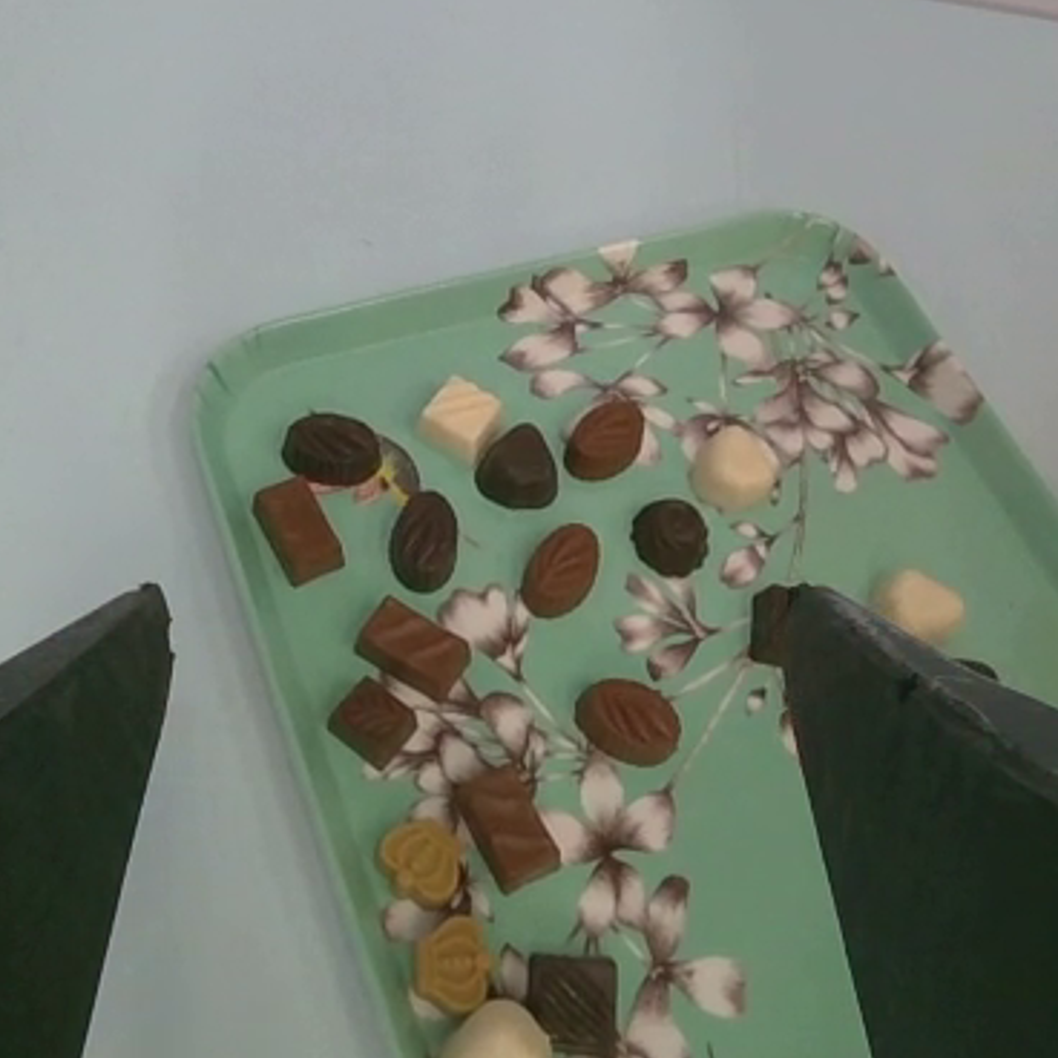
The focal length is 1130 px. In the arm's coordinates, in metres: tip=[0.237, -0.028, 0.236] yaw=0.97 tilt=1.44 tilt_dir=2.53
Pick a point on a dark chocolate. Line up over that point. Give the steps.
Dark chocolate: at (665, 530)
Going straight down, the gripper lands at: (390, 928)
Offset right in the picture ~ 0.092 m
Offset up in the picture ~ 0.136 m
Picture right, in the arm's axes = (cos(yaw), sin(yaw)) = (cos(0.97), sin(0.97)) = (0.565, 0.825)
Picture up, in the arm's axes = (-sin(yaw), cos(yaw)) = (-0.825, 0.565)
Move = offset right * picture right + offset up * picture up = 0.092 * (0.565, 0.825) + 0.136 * (-0.825, 0.565) = (-0.060, 0.153) m
Target = tip + move = (0.237, -0.028) + (-0.060, 0.153) = (0.177, 0.125) m
Length of the move = sqrt((-0.060)**2 + 0.153**2) = 0.164 m
Lined up before moving (within 0.02 m)? 0.164 >= 0.02, so no
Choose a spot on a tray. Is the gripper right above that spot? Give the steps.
Tray: at (769, 320)
Going straight down, the gripper lands at: (390, 928)
Offset right in the picture ~ 0.151 m
Offset up in the picture ~ 0.250 m
Picture right, in the arm's axes = (cos(yaw), sin(yaw)) = (cos(0.97), sin(0.97)) = (0.565, 0.825)
Picture up, in the arm's axes = (-sin(yaw), cos(yaw)) = (-0.825, 0.565)
Move = offset right * picture right + offset up * picture up = 0.151 * (0.565, 0.825) + 0.250 * (-0.825, 0.565) = (-0.121, 0.266) m
Target = tip + move = (0.237, -0.028) + (-0.121, 0.266) = (0.116, 0.238) m
Length of the move = sqrt((-0.121)**2 + 0.266**2) = 0.292 m
Lined up (within 0.02 m)? 0.292 >= 0.02, so no
